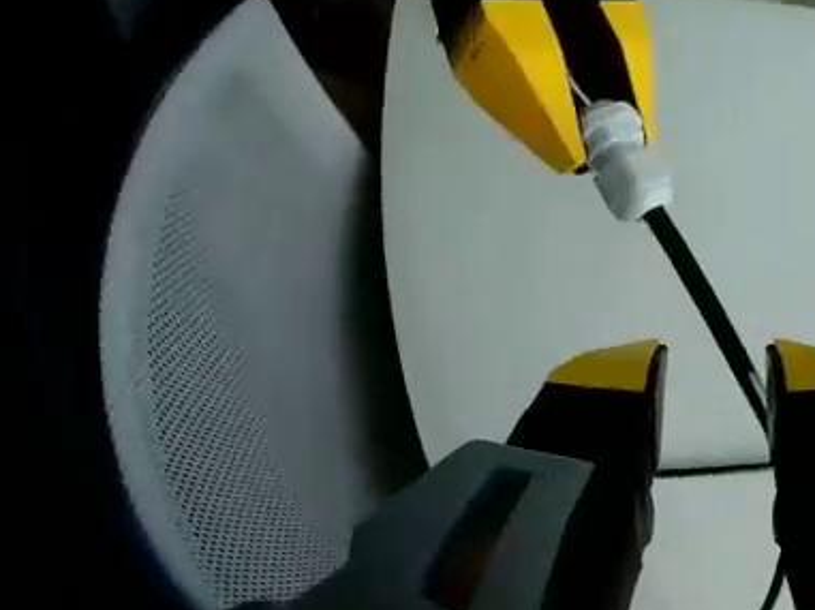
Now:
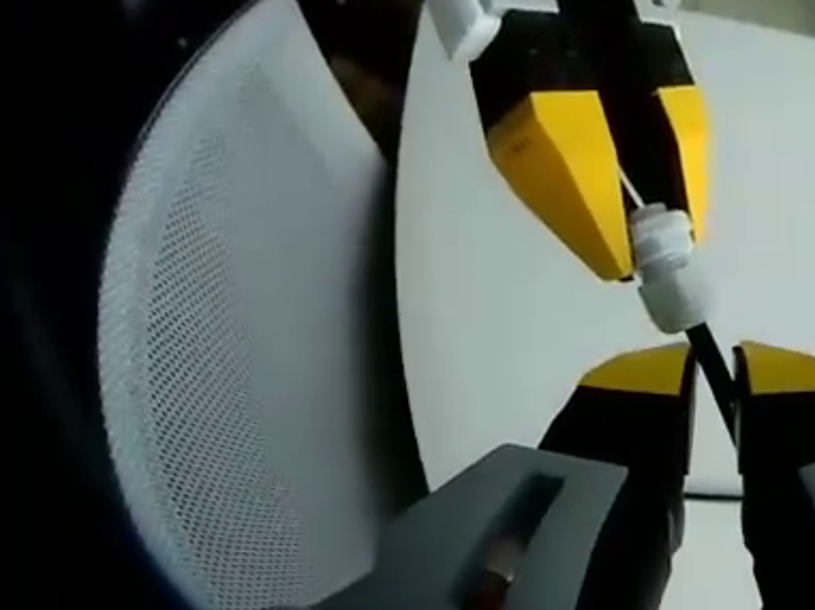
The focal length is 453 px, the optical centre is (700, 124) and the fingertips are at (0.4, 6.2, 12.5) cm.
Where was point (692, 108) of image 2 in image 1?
[634, 19]
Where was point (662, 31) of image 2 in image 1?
out of view
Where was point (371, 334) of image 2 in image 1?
[364, 321]
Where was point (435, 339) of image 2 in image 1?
[425, 318]
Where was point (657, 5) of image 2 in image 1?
out of view
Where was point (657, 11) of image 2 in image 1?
out of view
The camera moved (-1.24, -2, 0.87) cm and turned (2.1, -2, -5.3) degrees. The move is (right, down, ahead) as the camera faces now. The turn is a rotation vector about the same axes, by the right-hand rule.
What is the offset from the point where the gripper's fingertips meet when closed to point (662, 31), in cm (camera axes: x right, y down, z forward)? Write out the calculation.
Match in image 1: out of view, so can't triangulate
Estimated depth ~ 13.6 cm
Right of the camera = (x - centre x) * depth / focal length = (662 - 700) * 13.6 / 453 = -1.1 cm
Down from the camera = (y - centre y) * depth / focal length = (31 - 124) * 13.6 / 453 = -2.8 cm
Offset = (right, down, depth) - fingertips = (-1.1, -2.8, 13.6) - (0.4, 6.2, 12.5) = (-1.5, -9.0, 1.1) cm
Is that point where the fingertips would close? no
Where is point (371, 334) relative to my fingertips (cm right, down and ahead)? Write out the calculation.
Match in image 1: (364, 321)
Lens distortion: too large to triangulate
Estimated depth ~ 22.2 cm
Right of the camera ~ -22.3 cm
Down from the camera ~ 14.3 cm
Offset = (right, down, depth) - fingertips = (-22.3, 14.3, 22.2) - (0.4, 6.2, 12.5) = (-22.7, 8.1, 9.7) cm
Is that point where the fingertips would close? no
